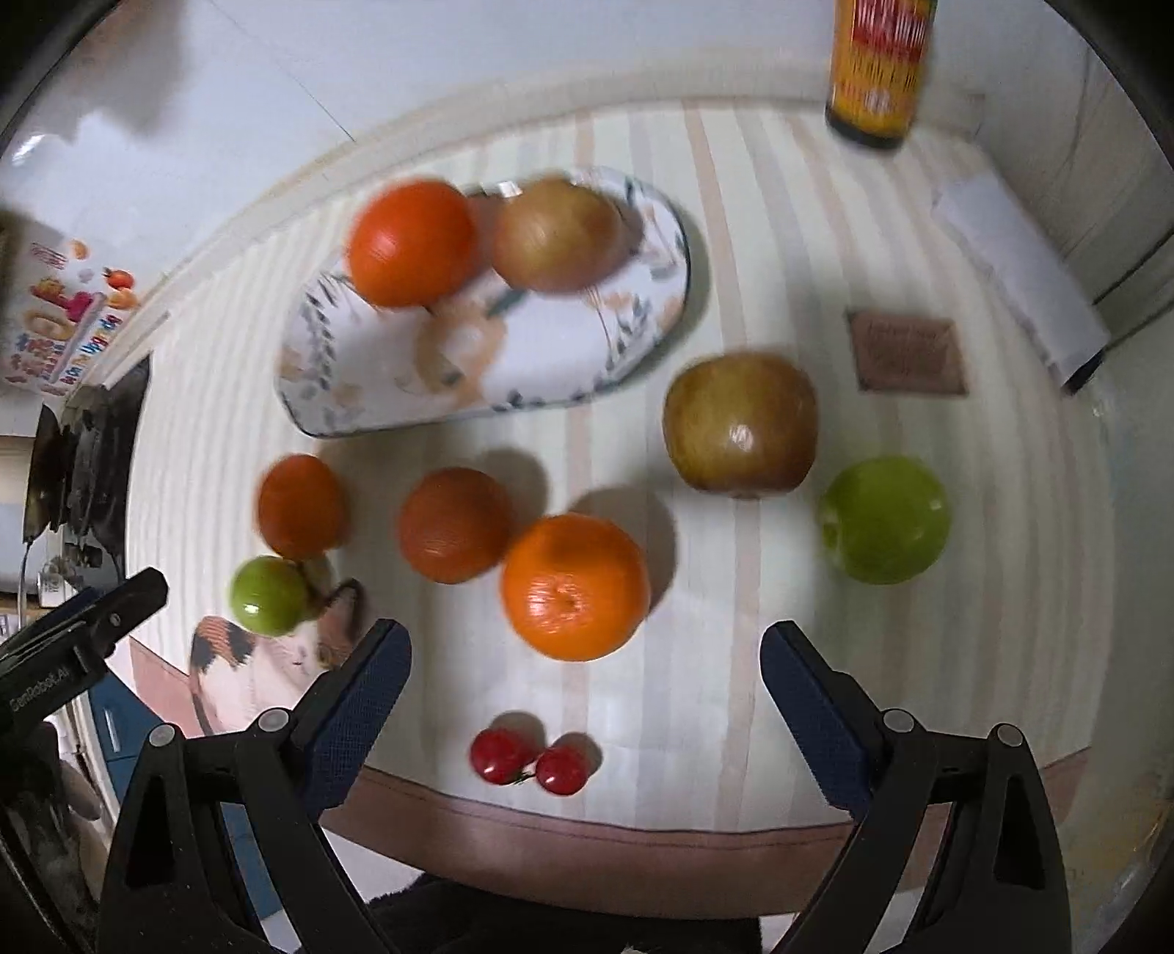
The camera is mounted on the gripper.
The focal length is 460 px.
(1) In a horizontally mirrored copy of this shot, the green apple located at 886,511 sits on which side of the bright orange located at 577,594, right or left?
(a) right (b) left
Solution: b
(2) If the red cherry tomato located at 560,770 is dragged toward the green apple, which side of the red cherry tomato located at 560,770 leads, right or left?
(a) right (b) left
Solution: a
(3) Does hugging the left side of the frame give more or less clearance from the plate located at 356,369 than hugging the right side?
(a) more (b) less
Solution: b
